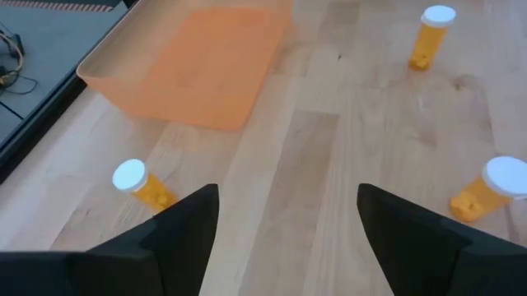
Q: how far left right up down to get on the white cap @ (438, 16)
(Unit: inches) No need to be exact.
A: Roughly 6 inches to the right and 4 inches up.
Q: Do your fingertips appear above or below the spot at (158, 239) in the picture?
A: In the picture, the fingertips are above the spot at (158, 239).
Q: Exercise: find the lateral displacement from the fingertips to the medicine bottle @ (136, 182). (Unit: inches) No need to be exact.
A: I'd say 4 inches to the left.
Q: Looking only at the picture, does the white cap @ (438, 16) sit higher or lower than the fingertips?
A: The white cap @ (438, 16) is higher in the picture.
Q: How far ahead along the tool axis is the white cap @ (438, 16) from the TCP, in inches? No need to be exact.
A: About 7 inches, forward only.
